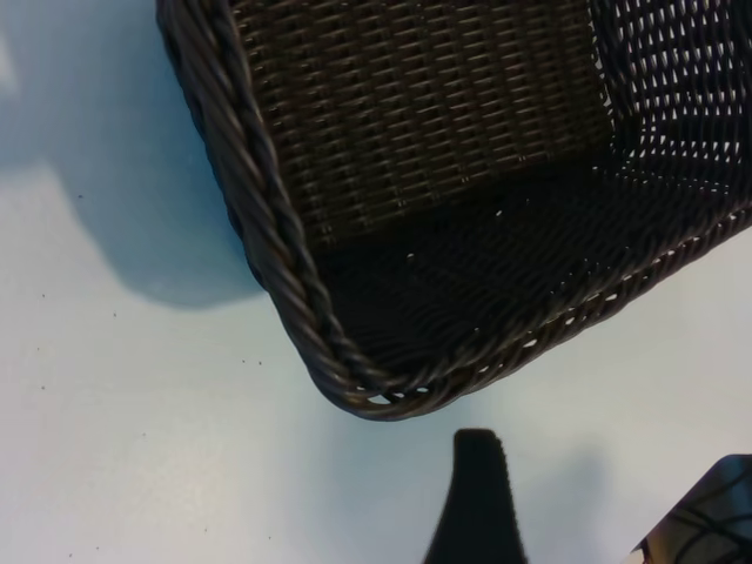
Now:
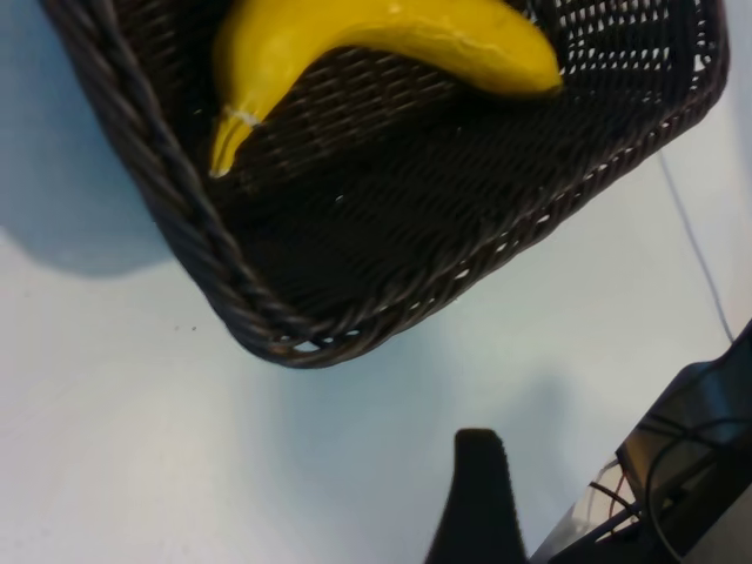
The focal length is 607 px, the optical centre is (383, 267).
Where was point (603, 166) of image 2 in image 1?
[671, 252]
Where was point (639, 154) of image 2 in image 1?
[707, 243]
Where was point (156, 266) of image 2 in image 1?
[235, 302]
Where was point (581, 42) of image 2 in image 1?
[653, 128]
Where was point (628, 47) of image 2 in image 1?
[699, 138]
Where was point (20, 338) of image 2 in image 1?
[107, 359]
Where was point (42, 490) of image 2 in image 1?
[106, 507]
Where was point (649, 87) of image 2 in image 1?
[717, 179]
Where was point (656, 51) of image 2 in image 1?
[727, 144]
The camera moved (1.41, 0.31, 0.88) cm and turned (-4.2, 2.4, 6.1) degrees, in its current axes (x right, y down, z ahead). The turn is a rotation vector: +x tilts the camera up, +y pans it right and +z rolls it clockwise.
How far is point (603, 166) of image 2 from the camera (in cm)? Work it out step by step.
Match in image 1: (671, 252)
Lens distortion: small
Without the rotation = (671, 252) rotated by (4.2, -2.4, -6.1) degrees = (637, 179)
Parallax in x = 637 - 603 = 34 px
Pixels from centre = 637 - 383 = 254 px
Depth = (focal length × move right - pixels from centre × move ahead) / parallax = (607 × 1.41 - 254 × 0.88) / 34 = (855.87 - 223.52) / 34 = 632.35 / 34 = 18.6 cm
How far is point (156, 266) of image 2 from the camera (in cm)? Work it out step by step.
Match in image 1: (235, 302)
Lens distortion: small
Without the rotation = (235, 302) rotated by (4.2, -2.4, -6.1) degrees = (210, 275)
Parallax in x = 210 - 156 = 54 px
Pixels from centre = 210 - 383 = -173 px
Depth = (focal length × move right - pixels from centre × move ahead) / parallax = (607 × 1.41 - (-173) × 0.88) / 54 = (855.87 - (-152.24)) / 54 = 1008.11 / 54 = 18.7 cm
